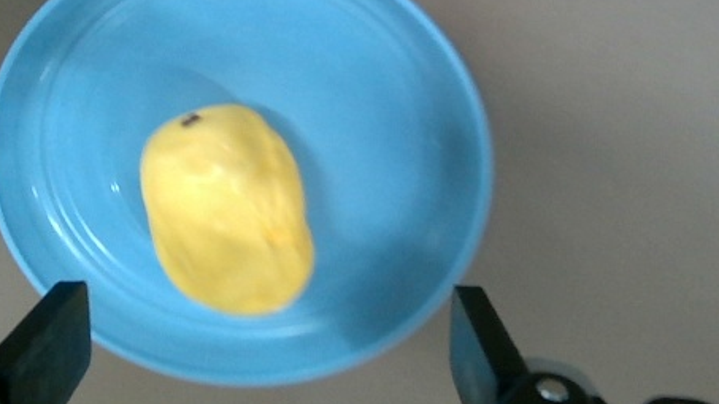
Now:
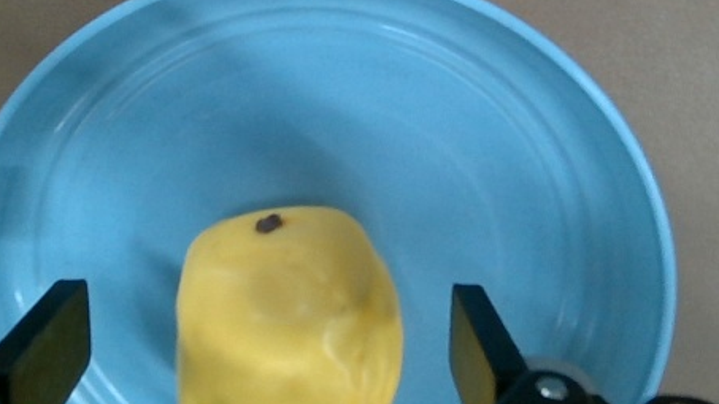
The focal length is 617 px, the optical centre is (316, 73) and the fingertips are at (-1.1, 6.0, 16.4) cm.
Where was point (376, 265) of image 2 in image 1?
[269, 137]
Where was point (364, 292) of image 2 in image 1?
[258, 153]
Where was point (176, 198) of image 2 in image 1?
[136, 115]
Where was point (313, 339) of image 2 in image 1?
[226, 187]
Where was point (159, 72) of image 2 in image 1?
[111, 25]
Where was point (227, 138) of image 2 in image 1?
[165, 68]
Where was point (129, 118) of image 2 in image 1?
[94, 61]
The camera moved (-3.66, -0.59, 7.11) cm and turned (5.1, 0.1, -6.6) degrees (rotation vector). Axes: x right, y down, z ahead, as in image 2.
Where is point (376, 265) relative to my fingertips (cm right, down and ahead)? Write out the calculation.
Same point in image 1: (269, 137)
Lens distortion: small
Without the rotation = (269, 137) rotated by (-5.1, -0.1, 6.6) degrees = (257, 187)
Disparity in x = 257 - 376 = -119 px
Pixels from centre = 257 - 316 = -59 px
Depth = (focal length · move right - pixels from centre · move ahead) / disparity = (617 · (-3.66) - (-59) · 7.11) / (-119) = (-2258.22 - (-419.49)) / (-119) = -1838.73 / (-119) = 15.5 cm
Right of the camera = (x - centre x) · depth / focal length = (376 - 316) · 15.5 / 617 = 1.5 cm
Down from the camera = (y - centre y) · depth / focal length = (265 - 73) · 15.5 / 617 = 4.8 cm
Offset = (right, down, depth) - fingertips = (1.5, 4.8, 15.5) - (-1.1, 6.0, 16.4) = (2.6, -1.2, -0.9) cm
Between the fingers? maybe
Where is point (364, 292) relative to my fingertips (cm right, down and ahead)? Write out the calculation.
Same point in image 1: (258, 153)
Lens distortion: small
Without the rotation = (258, 153) rotated by (-5.1, -0.1, 6.6) degrees = (244, 202)
Disparity in x = 244 - 364 = -120 px
Pixels from centre = 244 - 316 = -72 px
Depth = (focal length · move right - pixels from centre · move ahead) / disparity = (617 · (-3.66) - (-72) · 7.11) / (-120) = (-2258.22 - (-511.92)) / (-120) = -1746.3 / (-120) = 14.6 cm
Right of the camera = (x - centre x) · depth / focal length = (364 - 316) · 14.6 / 617 = 1.1 cm
Down from the camera = (y - centre y) · depth / focal length = (292 - 73) · 14.6 / 617 = 5.2 cm
Offset = (right, down, depth) - fingertips = (1.1, 5.2, 14.6) - (-1.1, 6.0, 16.4) = (2.2, -0.8, -1.8) cm
Between the fingers? maybe
